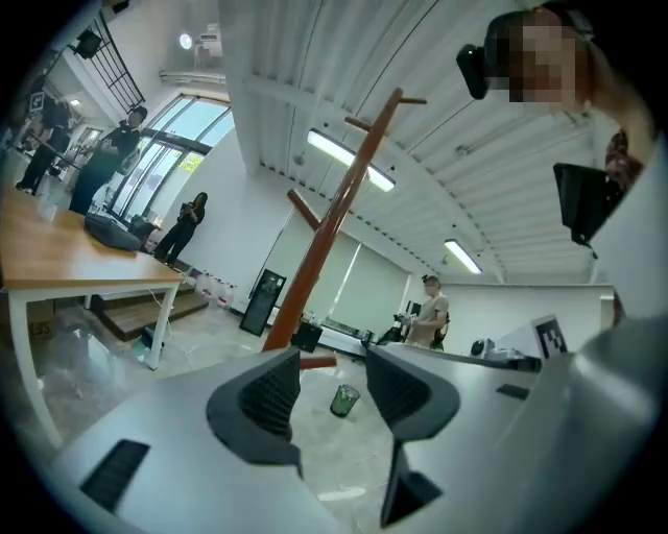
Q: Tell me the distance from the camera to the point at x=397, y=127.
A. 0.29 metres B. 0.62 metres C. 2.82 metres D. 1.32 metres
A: D.
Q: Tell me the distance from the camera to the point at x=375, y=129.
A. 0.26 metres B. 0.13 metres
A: A.
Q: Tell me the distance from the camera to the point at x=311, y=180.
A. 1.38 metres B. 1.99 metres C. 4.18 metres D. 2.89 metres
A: D.
